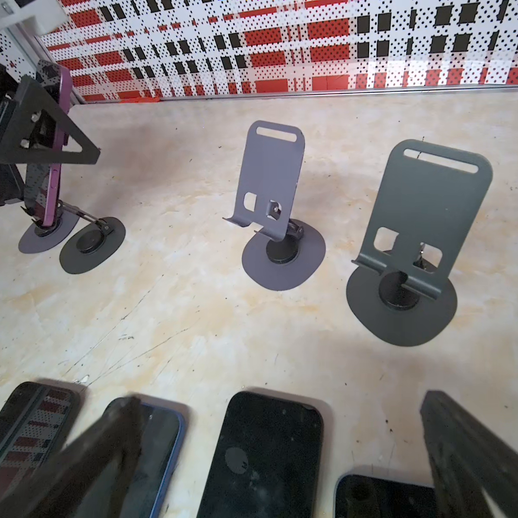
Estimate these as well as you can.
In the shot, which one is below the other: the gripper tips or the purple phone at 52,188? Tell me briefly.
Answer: The gripper tips appear below the purple phone at 52,188 in the shot.
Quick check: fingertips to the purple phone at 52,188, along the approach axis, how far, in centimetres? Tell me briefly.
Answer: About 22.6 centimeters, forward only.
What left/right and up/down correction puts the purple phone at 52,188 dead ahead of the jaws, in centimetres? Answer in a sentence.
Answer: Move the gripper 22.5 centimeters left and 1.1 centimeters up.
